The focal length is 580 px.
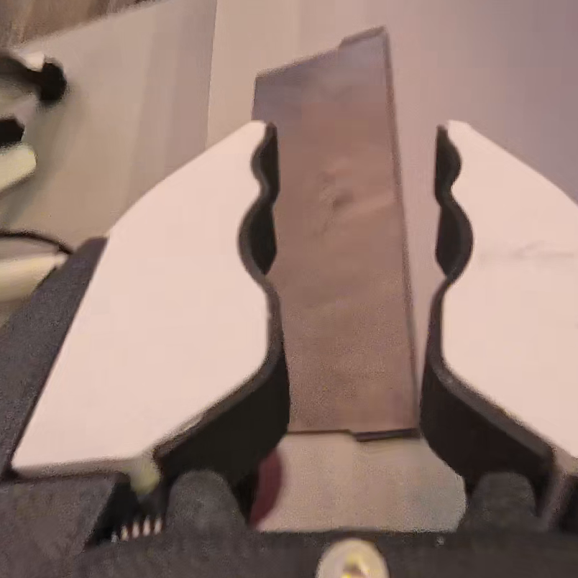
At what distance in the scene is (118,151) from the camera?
457mm

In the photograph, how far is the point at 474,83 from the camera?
0.246 m

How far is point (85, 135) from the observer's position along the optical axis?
48.1 cm

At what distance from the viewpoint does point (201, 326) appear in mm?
81

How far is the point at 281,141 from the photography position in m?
0.280

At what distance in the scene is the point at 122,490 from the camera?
6.8 cm

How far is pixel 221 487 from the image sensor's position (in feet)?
0.213
